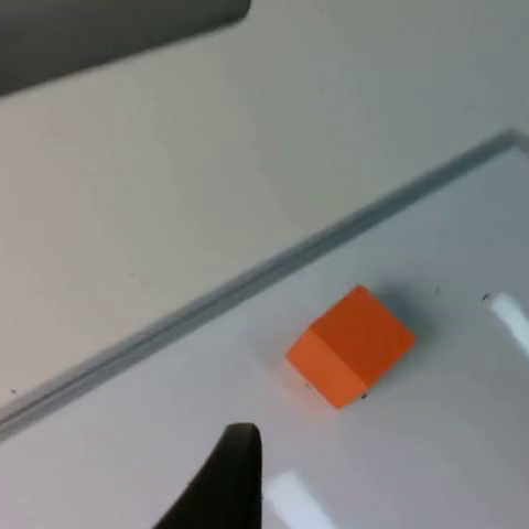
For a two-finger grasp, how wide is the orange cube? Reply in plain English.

Around 6.7cm, I'd say.

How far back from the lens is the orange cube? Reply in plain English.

39.3cm, roughly.

